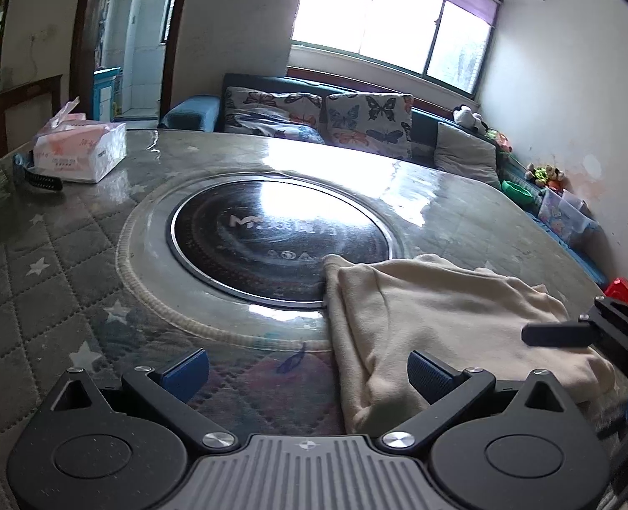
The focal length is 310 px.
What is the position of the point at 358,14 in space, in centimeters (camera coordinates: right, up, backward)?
(41.6, 223.7, -219.9)

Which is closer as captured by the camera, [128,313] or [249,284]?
[128,313]

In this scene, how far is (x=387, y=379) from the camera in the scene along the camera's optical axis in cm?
15.4

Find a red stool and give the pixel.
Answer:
[624,290]

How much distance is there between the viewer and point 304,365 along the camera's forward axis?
185mm

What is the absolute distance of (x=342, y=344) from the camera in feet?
0.625

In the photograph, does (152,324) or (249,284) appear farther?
(249,284)

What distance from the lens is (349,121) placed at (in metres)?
1.886

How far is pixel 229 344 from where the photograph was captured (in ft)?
0.610

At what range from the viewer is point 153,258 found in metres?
0.238

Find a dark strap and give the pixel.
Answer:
(43, 179)

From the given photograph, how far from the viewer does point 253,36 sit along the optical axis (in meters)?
1.672

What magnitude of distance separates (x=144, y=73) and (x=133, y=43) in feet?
1.684

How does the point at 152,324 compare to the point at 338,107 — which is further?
the point at 338,107

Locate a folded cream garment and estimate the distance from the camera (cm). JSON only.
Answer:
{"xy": [440, 317], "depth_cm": 22.0}

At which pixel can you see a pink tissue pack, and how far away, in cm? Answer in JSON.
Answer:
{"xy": [80, 154], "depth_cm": 29.8}

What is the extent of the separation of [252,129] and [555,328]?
1.692 meters

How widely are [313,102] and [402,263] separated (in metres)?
1.849

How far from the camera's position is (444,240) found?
0.377m

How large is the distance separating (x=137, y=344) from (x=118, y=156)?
1.077 feet

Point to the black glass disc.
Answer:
[274, 238]

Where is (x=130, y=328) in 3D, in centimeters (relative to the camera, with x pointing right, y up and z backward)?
(-12.1, -4.6, -17.5)
